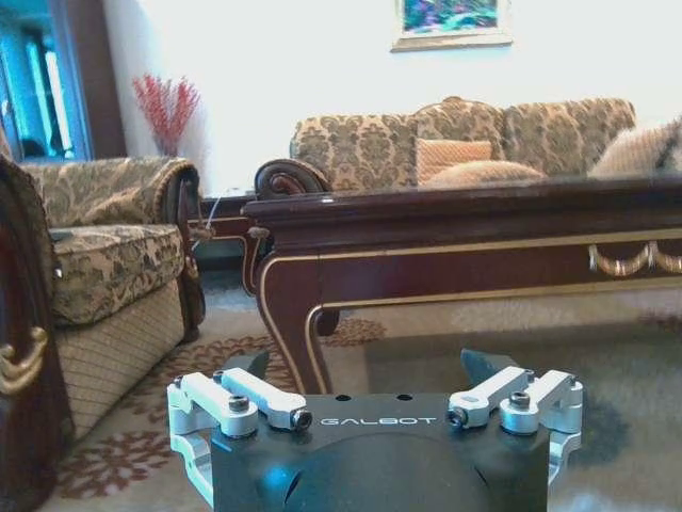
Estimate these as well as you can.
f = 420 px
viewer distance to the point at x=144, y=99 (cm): 255
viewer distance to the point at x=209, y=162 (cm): 282
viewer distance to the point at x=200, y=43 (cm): 270
